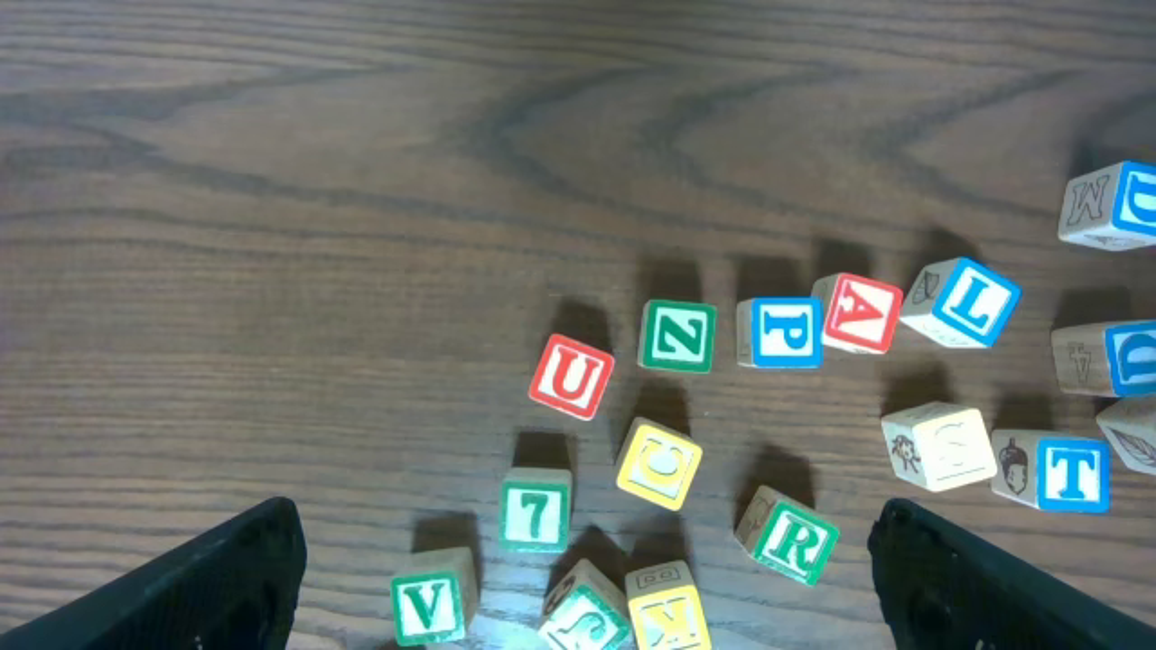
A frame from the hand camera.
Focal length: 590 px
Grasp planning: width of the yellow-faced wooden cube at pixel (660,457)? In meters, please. 0.033 m
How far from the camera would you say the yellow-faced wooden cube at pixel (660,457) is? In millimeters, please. 254 mm
